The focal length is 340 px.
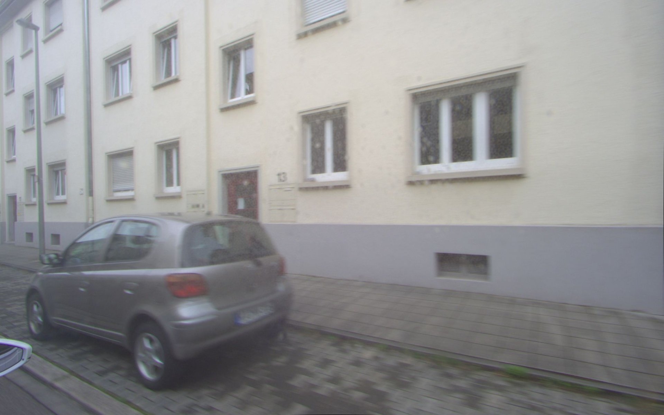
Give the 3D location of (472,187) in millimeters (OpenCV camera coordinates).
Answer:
(2220, -394, 5396)

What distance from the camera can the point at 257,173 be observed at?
8288 mm

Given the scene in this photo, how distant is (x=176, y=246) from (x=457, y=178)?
4.21 metres

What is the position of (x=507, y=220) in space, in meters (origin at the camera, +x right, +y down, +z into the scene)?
(2.65, 0.10, 5.12)

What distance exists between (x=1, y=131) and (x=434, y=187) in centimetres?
2134

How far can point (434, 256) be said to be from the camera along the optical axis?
5629 millimetres

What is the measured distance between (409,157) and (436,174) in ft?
1.81

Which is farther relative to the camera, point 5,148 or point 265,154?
point 5,148

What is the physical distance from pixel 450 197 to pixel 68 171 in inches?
545

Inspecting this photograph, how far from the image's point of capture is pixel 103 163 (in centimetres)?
1173

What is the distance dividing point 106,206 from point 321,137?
8056mm

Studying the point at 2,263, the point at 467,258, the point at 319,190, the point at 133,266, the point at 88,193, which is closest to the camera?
the point at 133,266

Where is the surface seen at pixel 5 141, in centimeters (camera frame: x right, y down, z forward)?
(-1604, -343, 1667)

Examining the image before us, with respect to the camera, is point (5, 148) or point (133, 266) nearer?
point (133, 266)

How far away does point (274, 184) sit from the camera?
24.9 feet

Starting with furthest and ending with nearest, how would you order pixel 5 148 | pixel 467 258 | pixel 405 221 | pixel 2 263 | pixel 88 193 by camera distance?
pixel 5 148 > pixel 88 193 > pixel 2 263 > pixel 405 221 > pixel 467 258

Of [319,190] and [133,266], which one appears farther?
[319,190]

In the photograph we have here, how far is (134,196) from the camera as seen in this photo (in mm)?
10554

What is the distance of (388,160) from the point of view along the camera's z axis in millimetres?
6124

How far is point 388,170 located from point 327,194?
135 centimetres

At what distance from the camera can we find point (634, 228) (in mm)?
4308

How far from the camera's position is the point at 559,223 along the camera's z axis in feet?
15.6

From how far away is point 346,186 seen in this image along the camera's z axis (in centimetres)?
657
